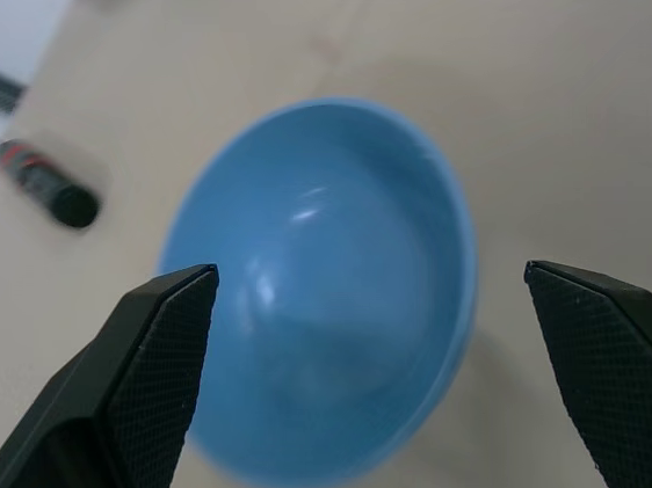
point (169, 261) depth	0.20 meters.
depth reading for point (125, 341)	0.07 meters.
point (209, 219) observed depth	0.21 meters.
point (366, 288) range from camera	0.19 meters.
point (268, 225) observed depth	0.22 meters.
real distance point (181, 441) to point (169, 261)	0.13 meters.
